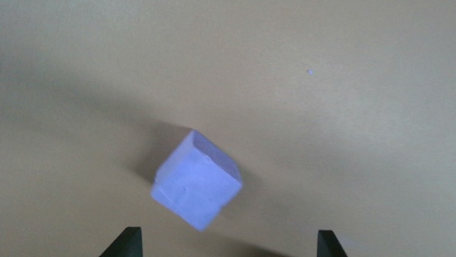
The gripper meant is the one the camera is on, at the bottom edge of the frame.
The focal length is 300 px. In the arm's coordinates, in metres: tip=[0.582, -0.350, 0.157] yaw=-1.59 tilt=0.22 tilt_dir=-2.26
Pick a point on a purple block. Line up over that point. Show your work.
Purple block: at (197, 180)
Spot straight below the gripper: (216, 177)
Error right in the picture ≈ -0.017 m
Error up in the picture ≈ -0.002 m
Picture right, in the arm's axes = (cos(yaw), sin(yaw)) = (cos(-1.59), sin(-1.59)) = (-0.019, -1.000)
Picture up, in the arm's axes = (-sin(yaw), cos(yaw)) = (1.000, -0.019)
Move = error right × picture right + error up × picture up = -0.017 × (-0.019, -1.000) + (-0.002) × (1.000, -0.019) = (-0.002, 0.017) m
Goal = tip + move = (0.582, -0.350) + (-0.002, 0.017) = (0.580, -0.333) m
Distance to move = √((-0.002)² + 0.017²) = 0.017 m
Lined up to begin with (within 0.02 m)? 0.017 < 0.02, so yes
